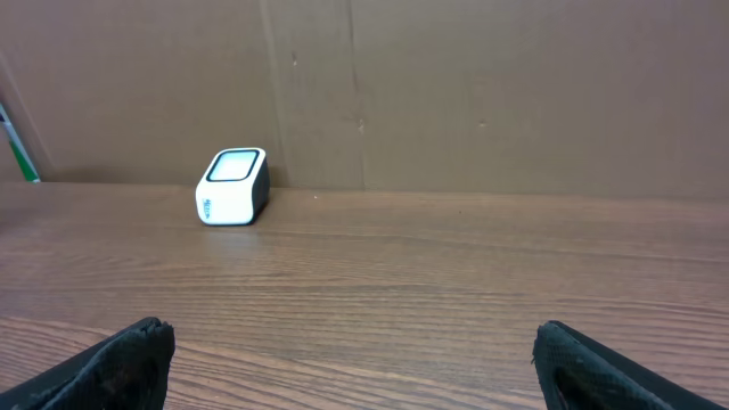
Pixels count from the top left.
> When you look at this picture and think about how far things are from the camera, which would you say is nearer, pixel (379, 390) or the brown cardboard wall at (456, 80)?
Going with pixel (379, 390).
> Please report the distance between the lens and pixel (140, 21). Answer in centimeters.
63.7 centimeters from the camera.
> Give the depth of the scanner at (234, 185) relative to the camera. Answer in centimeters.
55.1 centimeters, roughly.
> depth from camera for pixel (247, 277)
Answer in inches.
Depth: 17.4 inches.
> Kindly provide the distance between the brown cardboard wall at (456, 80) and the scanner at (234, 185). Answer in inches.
~14.3 inches
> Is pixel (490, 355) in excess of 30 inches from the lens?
No.
